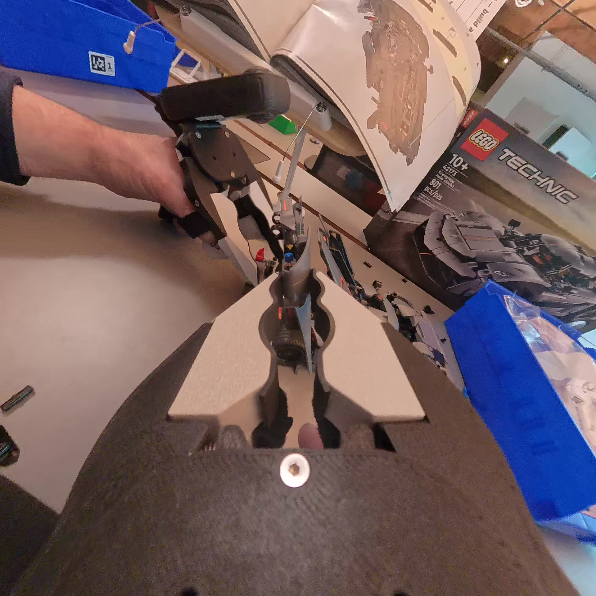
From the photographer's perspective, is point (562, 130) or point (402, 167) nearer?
point (402, 167)

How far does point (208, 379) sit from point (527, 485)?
35.8 centimetres

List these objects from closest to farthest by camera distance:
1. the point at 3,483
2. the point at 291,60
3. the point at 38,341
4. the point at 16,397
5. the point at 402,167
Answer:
the point at 3,483, the point at 16,397, the point at 38,341, the point at 291,60, the point at 402,167

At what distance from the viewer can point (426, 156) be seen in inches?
13.06

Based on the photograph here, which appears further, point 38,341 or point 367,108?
point 367,108

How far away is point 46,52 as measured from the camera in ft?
1.271

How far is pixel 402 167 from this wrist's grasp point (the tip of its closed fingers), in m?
0.258

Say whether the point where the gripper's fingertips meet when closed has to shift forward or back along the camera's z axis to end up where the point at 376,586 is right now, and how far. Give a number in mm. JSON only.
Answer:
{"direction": "back", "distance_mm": 116}

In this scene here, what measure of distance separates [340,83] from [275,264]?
202 millimetres

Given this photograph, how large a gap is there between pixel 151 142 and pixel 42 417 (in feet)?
0.772

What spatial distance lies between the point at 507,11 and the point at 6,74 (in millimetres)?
7779

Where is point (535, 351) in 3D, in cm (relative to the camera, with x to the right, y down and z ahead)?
(29.3, 6.6, 30.9)

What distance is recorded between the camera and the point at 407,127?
0.988 ft

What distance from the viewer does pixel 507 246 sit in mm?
410

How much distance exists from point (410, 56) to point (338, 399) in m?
0.387

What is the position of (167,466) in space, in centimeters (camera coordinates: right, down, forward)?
(-2.6, 3.3, 5.0)

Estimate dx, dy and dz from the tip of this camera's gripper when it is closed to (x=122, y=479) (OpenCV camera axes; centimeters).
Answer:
(-3.6, 5.2, -10.1)

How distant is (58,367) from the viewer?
181 millimetres

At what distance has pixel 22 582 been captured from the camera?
0.039 metres

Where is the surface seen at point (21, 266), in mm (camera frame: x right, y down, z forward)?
(-234, -27, 212)

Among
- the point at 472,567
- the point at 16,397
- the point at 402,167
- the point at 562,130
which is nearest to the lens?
the point at 472,567

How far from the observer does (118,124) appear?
1.341 feet

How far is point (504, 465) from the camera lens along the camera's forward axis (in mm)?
54

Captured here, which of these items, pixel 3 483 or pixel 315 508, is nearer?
pixel 315 508

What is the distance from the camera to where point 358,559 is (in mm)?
39

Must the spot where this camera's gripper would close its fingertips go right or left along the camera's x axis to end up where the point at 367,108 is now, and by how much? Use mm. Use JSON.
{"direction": "right", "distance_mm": 76}

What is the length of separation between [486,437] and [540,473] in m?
0.307
